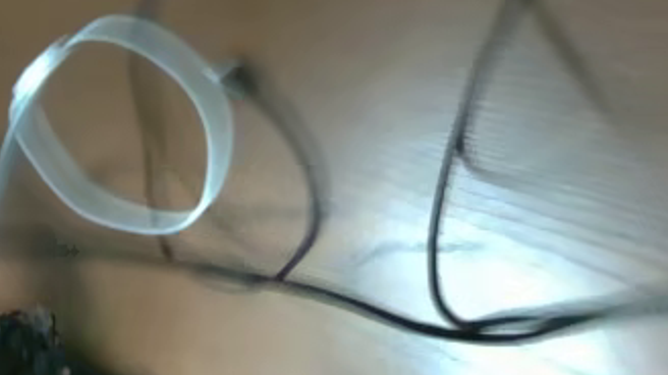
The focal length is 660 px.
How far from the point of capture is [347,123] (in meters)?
0.39

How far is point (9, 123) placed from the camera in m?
0.52

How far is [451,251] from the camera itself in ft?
1.26

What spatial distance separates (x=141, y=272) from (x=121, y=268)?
19 mm

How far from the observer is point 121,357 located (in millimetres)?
537

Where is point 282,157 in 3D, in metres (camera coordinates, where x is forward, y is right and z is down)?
(0.416, -0.032, -0.019)

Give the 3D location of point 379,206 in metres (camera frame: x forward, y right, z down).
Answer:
(0.397, 0.028, 0.011)

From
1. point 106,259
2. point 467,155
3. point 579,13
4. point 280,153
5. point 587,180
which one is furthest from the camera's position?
point 106,259

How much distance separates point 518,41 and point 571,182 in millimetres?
79

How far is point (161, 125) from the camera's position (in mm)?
451

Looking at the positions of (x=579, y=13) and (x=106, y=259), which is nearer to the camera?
(x=579, y=13)

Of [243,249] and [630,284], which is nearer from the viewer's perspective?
[630,284]

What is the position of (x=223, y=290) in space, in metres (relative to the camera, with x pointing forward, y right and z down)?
(0.470, -0.076, 0.070)

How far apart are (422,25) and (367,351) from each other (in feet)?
0.69

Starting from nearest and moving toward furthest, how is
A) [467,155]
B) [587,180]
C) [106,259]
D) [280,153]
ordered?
[587,180], [467,155], [280,153], [106,259]

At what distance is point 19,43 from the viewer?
0.49 metres

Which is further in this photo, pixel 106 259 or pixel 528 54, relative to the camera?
pixel 106 259

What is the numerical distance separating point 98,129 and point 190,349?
173 mm

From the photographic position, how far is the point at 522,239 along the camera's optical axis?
363 millimetres

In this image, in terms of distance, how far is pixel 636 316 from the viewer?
0.35 metres

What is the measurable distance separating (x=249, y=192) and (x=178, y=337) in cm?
13.9

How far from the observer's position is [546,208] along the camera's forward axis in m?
0.35

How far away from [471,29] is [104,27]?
25.2cm
